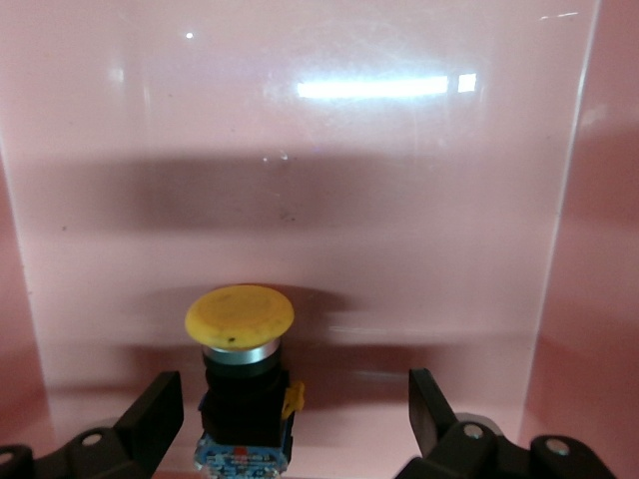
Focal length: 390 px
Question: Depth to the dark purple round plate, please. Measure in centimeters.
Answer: I don't see the dark purple round plate anywhere in the frame.

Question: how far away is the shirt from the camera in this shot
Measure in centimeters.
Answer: I can't see the shirt here.

